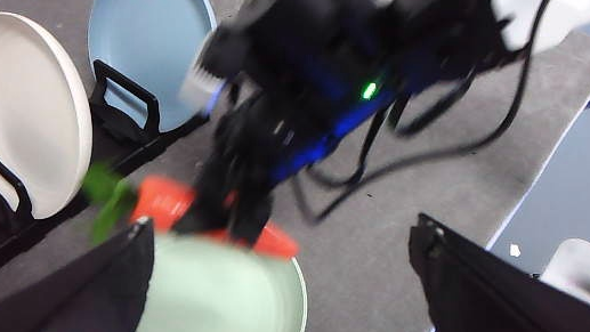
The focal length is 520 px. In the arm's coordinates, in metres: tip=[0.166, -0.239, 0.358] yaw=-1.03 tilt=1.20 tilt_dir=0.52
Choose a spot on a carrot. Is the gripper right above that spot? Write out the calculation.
Carrot: at (163, 201)
Going straight down, the gripper lands: below the image
Gap right in the image ≈ -0.077 m
Gap up in the image ≈ 0.159 m
Image right, in the arm's axes = (cos(yaw), sin(yaw)) = (cos(-1.03), sin(-1.03)) = (0.515, -0.857)
Image up, in the arm's axes = (-sin(yaw), cos(yaw)) = (0.857, 0.515)
Move = gap right × image right + gap up × image up = -0.077 × (0.515, -0.857) + 0.159 × (0.857, 0.515) = (0.097, 0.148) m
Goal = tip + move = (0.166, -0.239) + (0.097, 0.148) = (0.263, -0.091) m
Distance to move = √(0.097² + 0.148²) = 0.177 m
Lined up (within 0.02 m)? 0.177 ≥ 0.02, so no
